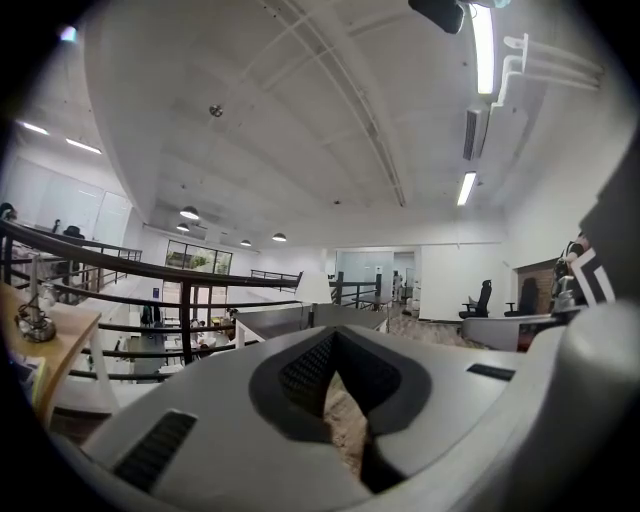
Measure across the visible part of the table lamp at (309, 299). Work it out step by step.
True span ≈ 19.1 cm
Opposite edges: (295, 299), (331, 299)
Span in the image = 331 − 295 = 36 px
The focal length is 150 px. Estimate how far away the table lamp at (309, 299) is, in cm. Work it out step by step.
Depth = focal length × true span ÷ span in the image = 150 × 19.1 ÷ 36 = 79.6 cm
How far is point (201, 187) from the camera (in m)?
3.875
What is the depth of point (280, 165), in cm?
334.0
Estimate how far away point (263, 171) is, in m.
3.534
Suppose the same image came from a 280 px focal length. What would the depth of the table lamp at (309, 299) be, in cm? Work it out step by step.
Depth = focal length × true span ÷ span in the image = 280 × 19.1 ÷ 36 = 148.6 cm
